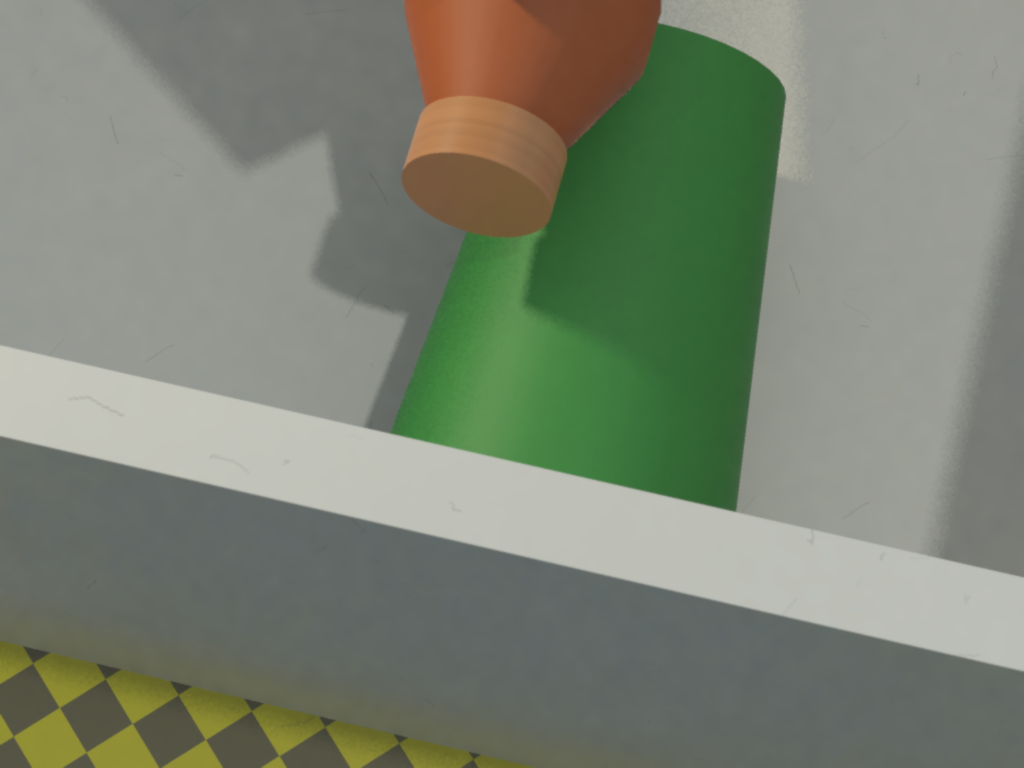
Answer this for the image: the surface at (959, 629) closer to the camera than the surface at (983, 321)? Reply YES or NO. YES
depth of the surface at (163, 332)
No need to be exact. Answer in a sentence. The camera is 0.72 m from the surface at (163, 332).
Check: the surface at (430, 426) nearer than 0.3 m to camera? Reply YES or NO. NO
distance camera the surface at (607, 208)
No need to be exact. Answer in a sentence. That's 0.65 m.
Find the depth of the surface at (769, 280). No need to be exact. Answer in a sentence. The depth is 0.72 m.
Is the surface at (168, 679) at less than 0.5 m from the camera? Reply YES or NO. NO
